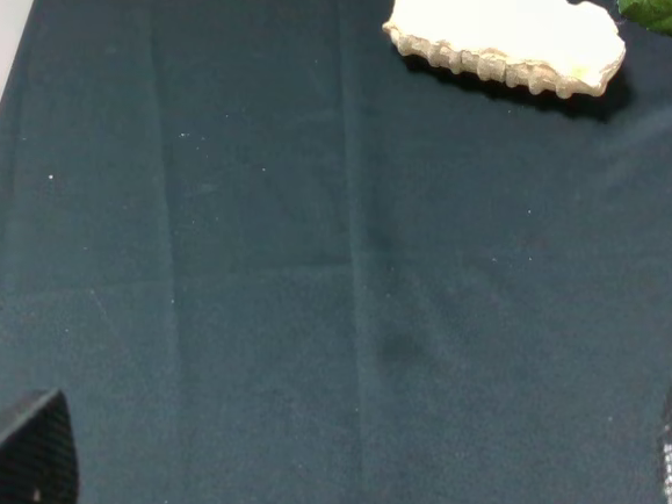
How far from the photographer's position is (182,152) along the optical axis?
0.441 metres

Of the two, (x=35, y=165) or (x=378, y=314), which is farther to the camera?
(x=35, y=165)

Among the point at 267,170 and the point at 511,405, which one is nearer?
the point at 511,405

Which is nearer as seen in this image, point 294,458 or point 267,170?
point 294,458

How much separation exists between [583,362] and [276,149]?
0.708 ft

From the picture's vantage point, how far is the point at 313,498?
33.0 cm

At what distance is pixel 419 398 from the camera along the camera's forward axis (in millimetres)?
351

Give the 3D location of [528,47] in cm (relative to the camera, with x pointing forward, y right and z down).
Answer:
(41.6, 11.2, -12.0)

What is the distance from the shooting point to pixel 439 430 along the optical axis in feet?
1.123

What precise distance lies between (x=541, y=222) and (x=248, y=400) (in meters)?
0.188

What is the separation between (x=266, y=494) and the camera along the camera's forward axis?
0.333 m

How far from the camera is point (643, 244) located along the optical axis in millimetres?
386

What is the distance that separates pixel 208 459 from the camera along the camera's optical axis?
34.3cm

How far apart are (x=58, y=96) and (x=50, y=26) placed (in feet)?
0.235

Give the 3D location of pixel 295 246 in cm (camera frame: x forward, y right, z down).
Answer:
(40.0, -2.3, -0.3)

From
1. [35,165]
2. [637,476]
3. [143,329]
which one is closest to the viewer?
[637,476]

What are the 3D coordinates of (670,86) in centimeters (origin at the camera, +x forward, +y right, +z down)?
(44.3, 20.7, -10.2)

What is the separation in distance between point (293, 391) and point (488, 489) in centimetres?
10.3

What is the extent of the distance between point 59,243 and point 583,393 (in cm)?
29.7

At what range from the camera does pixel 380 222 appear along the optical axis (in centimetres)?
40.5

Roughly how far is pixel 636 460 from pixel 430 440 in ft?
0.308

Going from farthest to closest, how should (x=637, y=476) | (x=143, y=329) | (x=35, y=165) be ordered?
(x=35, y=165) → (x=143, y=329) → (x=637, y=476)

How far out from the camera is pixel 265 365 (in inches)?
14.36
